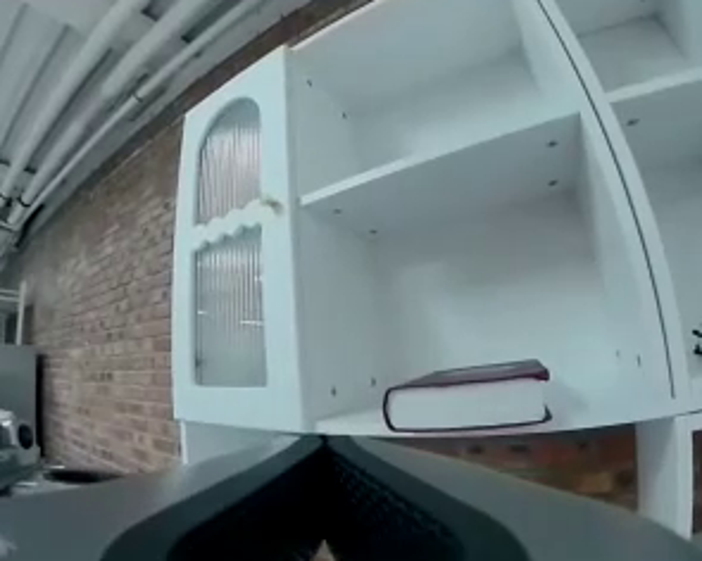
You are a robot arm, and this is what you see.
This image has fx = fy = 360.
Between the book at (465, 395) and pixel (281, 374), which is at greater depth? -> Pixel (281, 374), it's more distant.
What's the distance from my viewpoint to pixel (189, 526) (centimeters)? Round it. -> Close to 5 centimeters.
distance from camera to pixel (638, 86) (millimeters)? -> It's about 297 millimeters away.
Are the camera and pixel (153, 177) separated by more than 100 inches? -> No
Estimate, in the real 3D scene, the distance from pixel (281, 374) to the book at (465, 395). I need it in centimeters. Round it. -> roughly 24 centimeters
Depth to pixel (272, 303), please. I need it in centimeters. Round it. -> Roughly 49 centimeters from the viewpoint.
